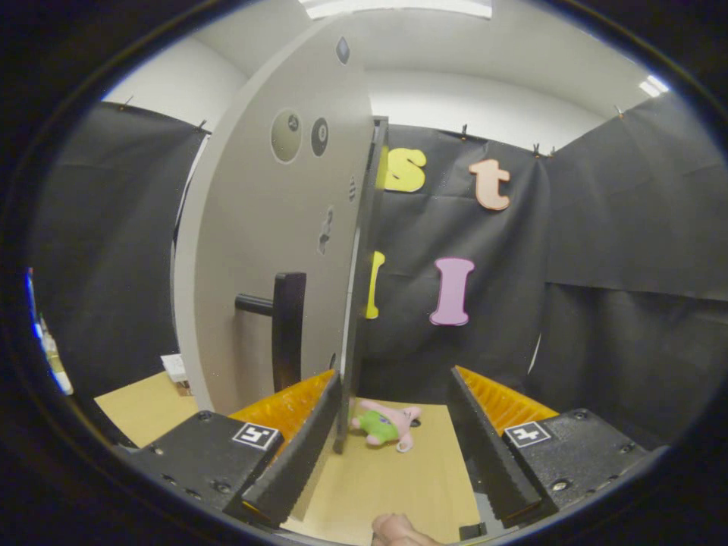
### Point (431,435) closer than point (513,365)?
yes

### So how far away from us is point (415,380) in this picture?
~933 mm

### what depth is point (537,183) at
~793 mm

